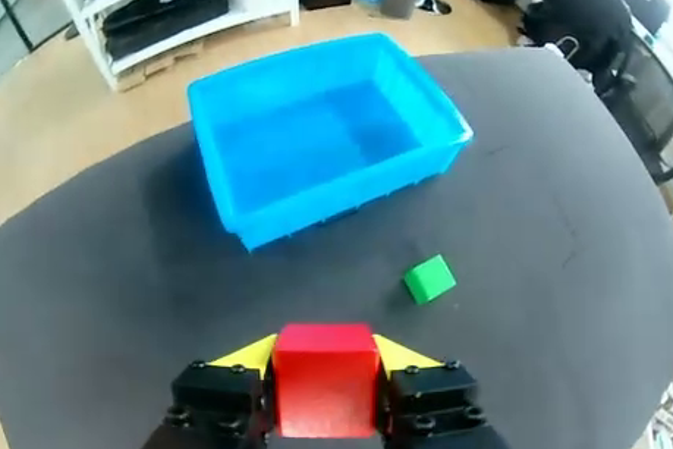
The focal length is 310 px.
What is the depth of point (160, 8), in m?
1.15
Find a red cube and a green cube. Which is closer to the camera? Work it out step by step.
Red cube: at (326, 377), depth ≈ 8.4 cm
Green cube: at (428, 279), depth ≈ 23.9 cm
Depths: 8.4 < 23.9
Answer: red cube
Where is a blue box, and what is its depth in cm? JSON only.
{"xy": [326, 195], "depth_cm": 23.2}
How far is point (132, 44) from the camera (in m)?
1.19
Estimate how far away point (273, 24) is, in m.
1.53
